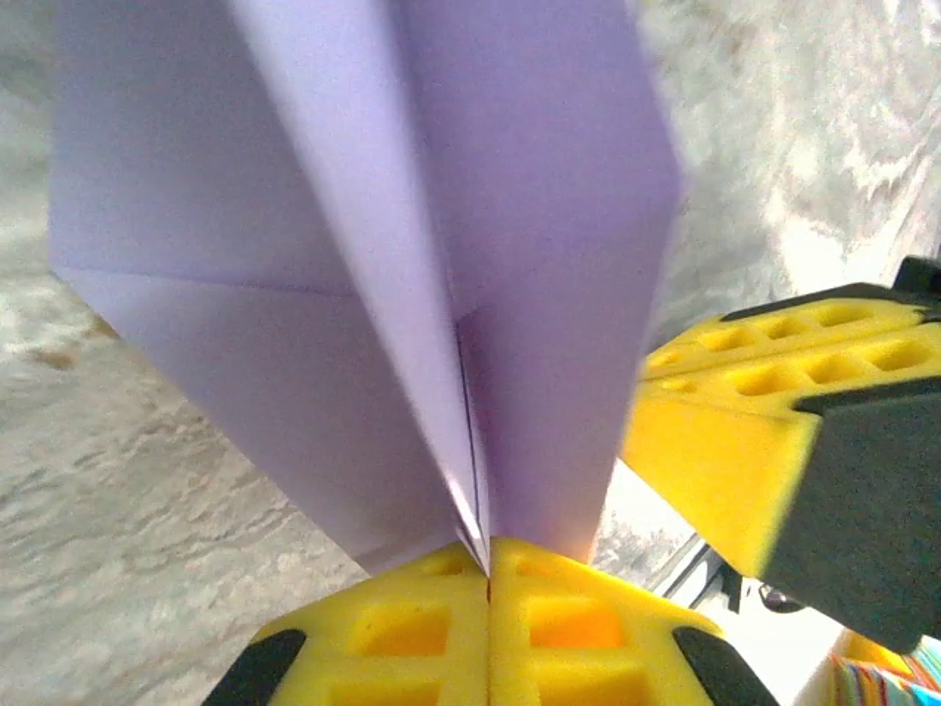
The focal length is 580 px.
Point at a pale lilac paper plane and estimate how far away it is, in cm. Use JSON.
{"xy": [406, 334], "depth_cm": 7.4}
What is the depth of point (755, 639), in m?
0.370
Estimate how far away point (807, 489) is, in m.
0.098
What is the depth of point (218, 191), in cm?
6.5
